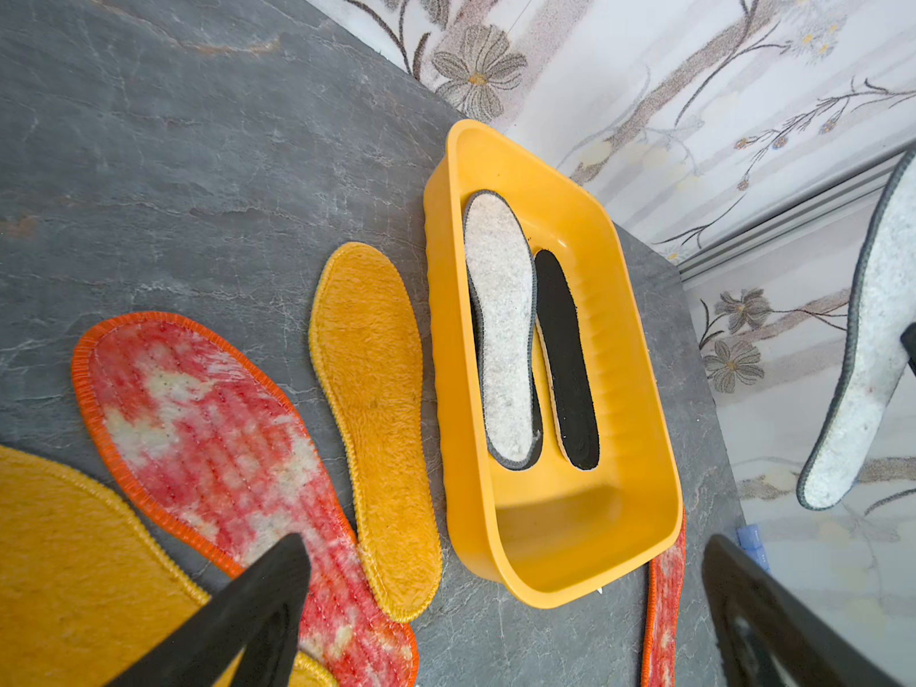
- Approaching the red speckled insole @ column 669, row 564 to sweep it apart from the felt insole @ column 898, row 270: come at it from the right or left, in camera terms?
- Right.
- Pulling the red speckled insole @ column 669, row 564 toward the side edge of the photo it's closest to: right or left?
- Right.
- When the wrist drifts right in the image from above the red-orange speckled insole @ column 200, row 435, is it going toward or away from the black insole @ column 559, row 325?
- Toward.
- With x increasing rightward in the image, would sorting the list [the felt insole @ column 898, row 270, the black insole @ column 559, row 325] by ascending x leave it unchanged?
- No.
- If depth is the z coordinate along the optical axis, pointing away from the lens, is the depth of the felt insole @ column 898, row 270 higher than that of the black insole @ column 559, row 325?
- No.
